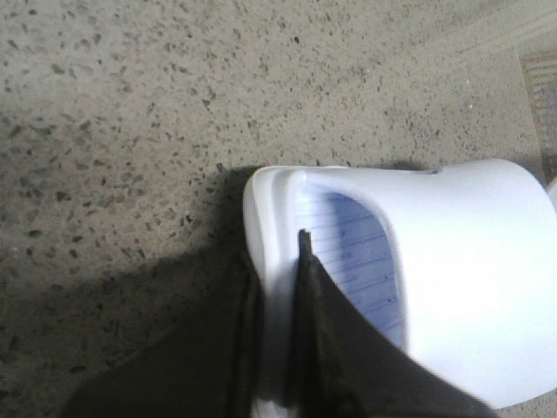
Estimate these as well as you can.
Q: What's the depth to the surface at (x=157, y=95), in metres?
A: Close to 0.132 m.
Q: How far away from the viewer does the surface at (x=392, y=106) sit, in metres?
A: 0.219 m from the camera.
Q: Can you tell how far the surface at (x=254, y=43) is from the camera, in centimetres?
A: It's roughly 16.4 cm from the lens.
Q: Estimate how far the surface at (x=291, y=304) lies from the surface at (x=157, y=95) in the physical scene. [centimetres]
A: Just about 7.4 cm.
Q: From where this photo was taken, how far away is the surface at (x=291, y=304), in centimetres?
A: Roughly 11.5 cm.
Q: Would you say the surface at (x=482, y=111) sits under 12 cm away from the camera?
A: No.
